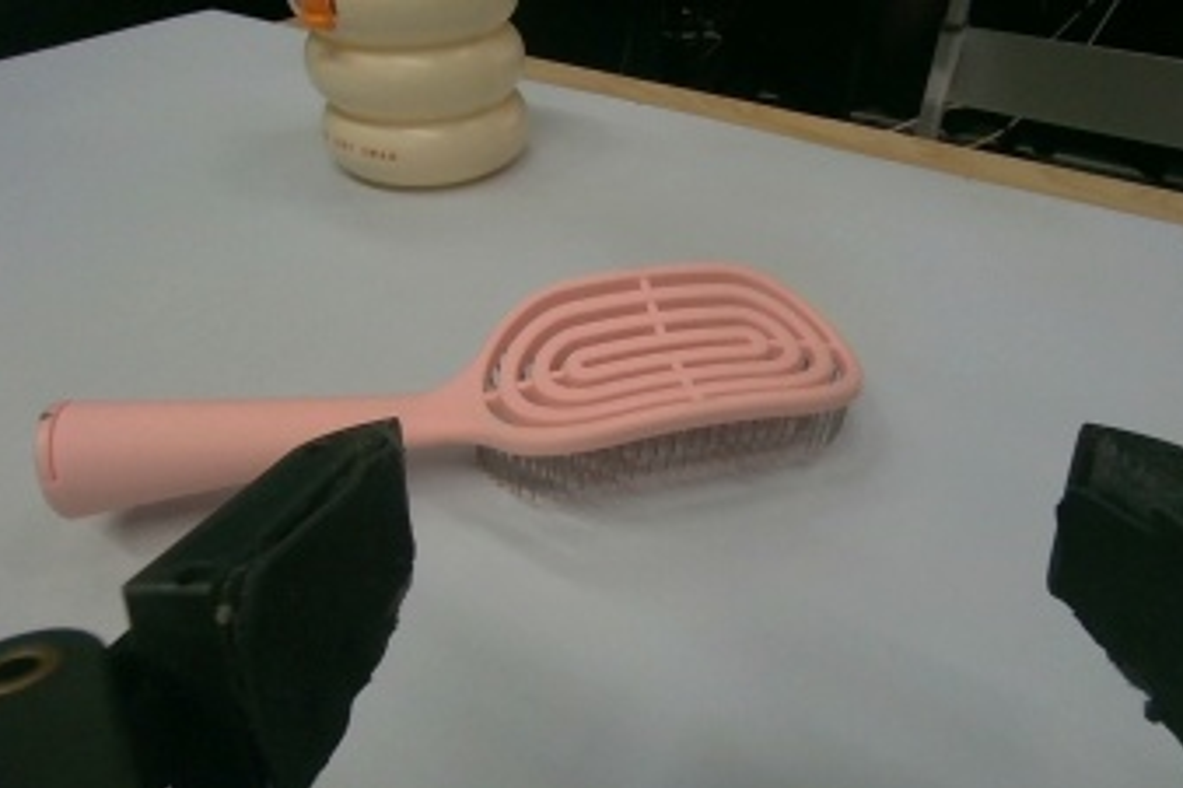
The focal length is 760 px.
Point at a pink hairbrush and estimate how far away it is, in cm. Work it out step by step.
Position in the image: (663, 369)
Edges: (39, 477), (839, 339)
Apparent size = √((839 - 39)² + (477 - 339)²) = 812 px
True size ≈ 21.4 cm
Distance = focal length · true size / apparent size = 760 · 21.4 / 812 = 20.0 cm
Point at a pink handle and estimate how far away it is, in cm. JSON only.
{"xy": [127, 453], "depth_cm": 19.0}
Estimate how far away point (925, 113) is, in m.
1.62
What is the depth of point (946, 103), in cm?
160.2
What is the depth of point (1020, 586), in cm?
20.1
